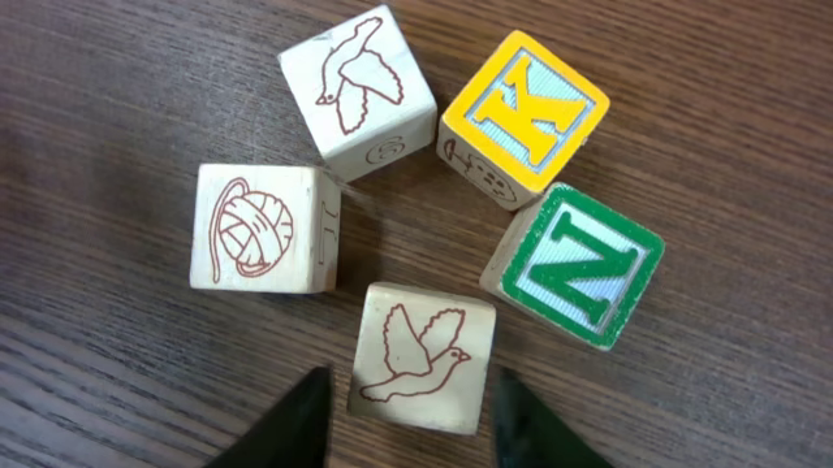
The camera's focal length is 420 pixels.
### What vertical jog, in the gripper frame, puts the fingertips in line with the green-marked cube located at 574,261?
The TCP, moving up or down in the gripper's frame to center on the green-marked cube located at 574,261, needs to go 2.5 centimeters up.

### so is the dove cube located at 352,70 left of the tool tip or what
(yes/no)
Yes.

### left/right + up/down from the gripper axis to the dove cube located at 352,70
The in-plane displacement from the gripper axis to the dove cube located at 352,70 amounts to 1.5 centimeters left and 6.5 centimeters up.

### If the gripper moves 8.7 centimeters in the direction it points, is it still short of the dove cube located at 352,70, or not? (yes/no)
No.

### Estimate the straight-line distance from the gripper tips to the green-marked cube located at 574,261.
Right now, the green-marked cube located at 574,261 is 4.7 centimeters from the gripper tips.

